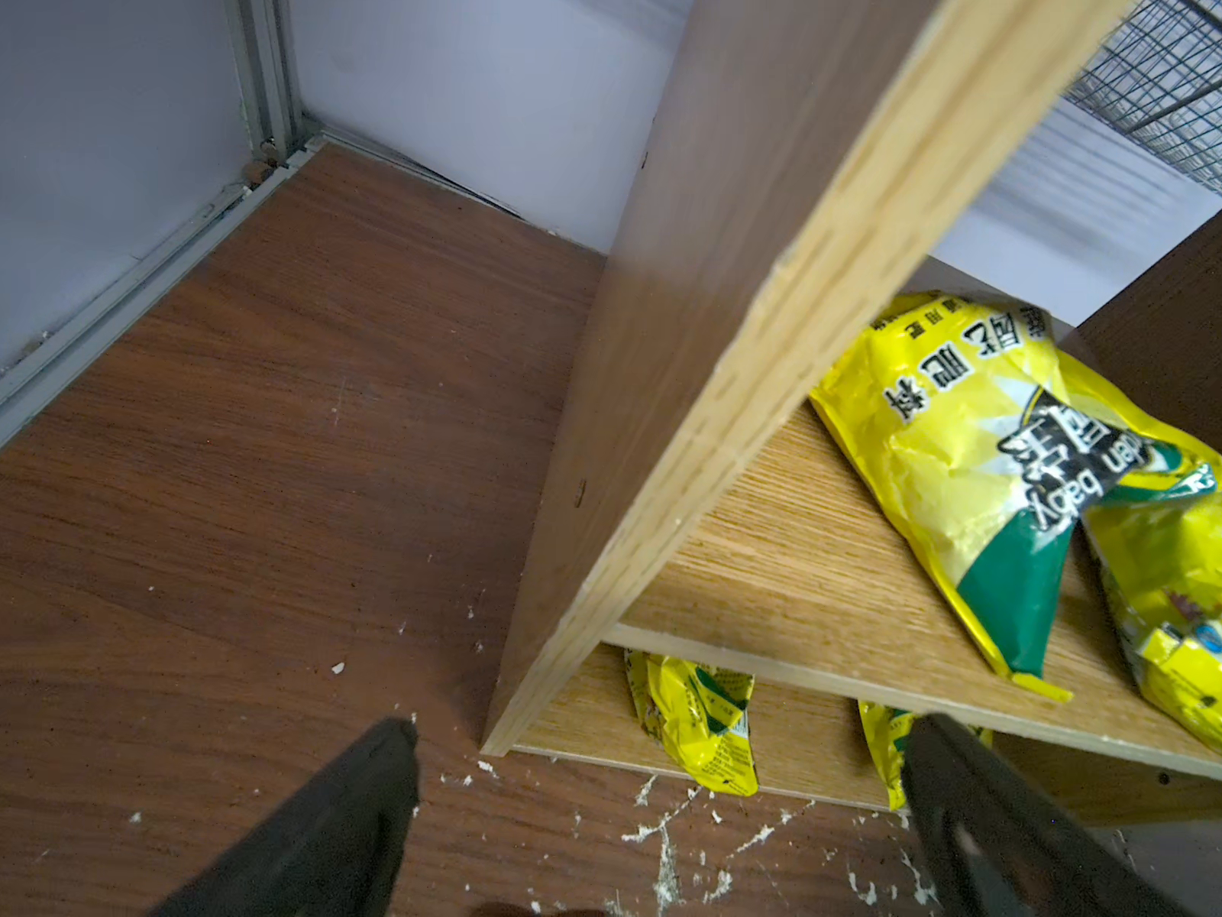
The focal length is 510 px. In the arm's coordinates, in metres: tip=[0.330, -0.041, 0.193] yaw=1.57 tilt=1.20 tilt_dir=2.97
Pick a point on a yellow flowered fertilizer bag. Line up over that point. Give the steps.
Yellow flowered fertilizer bag: pixel (985, 437)
Spot straight below the gripper: (496, 838)
Gap right in the picture ≈ 0.096 m
Gap up in the picture ≈ 0.078 m
Picture right, in the arm's axes = (cos(yaw), sin(yaw)) = (cos(1.57), sin(1.57)) = (0.001, 1.000)
Picture up, in the arm's axes = (-sin(yaw), cos(yaw)) = (-1.000, 0.001)
Move = gap right × picture right + gap up × picture up = 0.096 × (0.001, 1.000) + 0.078 × (-1.000, 0.001) = (-0.078, 0.096) m
Goal = tip + move = (0.330, -0.041) + (-0.078, 0.096) = (0.252, 0.055) m
Length of the move = √((-0.078)² + 0.096²) = 0.124 m
Lined up before the move (within 0.02 m)? 0.124 ≥ 0.02, so no
